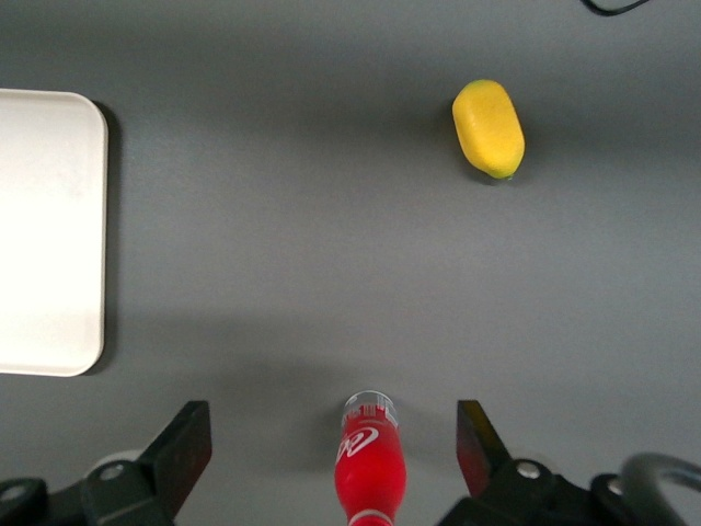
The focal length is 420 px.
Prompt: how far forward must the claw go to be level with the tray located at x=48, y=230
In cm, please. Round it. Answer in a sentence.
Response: The fingertips would draw level with the tray located at x=48, y=230 after a forward move of 25 cm.

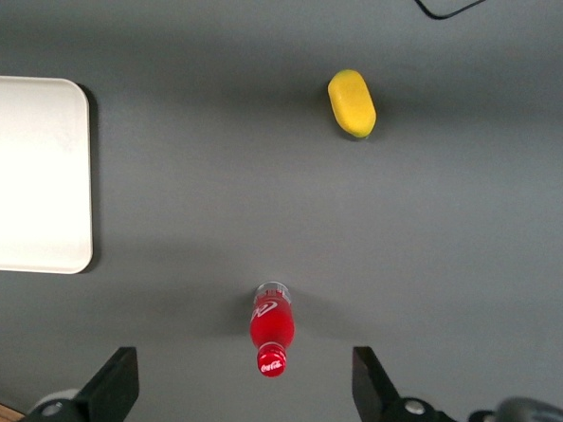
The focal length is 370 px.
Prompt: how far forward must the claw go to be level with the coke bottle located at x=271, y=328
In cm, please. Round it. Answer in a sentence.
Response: The fingertips would draw level with the coke bottle located at x=271, y=328 after a forward move of 23 cm.

